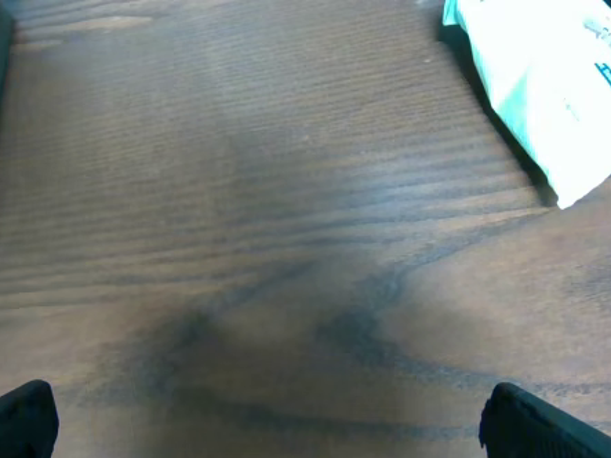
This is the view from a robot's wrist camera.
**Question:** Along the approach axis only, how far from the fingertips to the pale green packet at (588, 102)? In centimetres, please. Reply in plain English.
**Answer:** In the gripper's forward direction, the gap from the tips to the pale green packet at (588, 102) measures 12.2 centimeters.

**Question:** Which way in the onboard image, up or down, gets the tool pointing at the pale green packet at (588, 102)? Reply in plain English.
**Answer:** To face the pale green packet at (588, 102) head-on, the arm should shift in its camera frame up.

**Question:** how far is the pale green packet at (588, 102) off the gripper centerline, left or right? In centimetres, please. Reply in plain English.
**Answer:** The arm's lateral step to align the jaws with the pale green packet at (588, 102) is 13.5 centimeters to the right.

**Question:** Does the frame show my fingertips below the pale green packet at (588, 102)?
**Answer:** Yes.

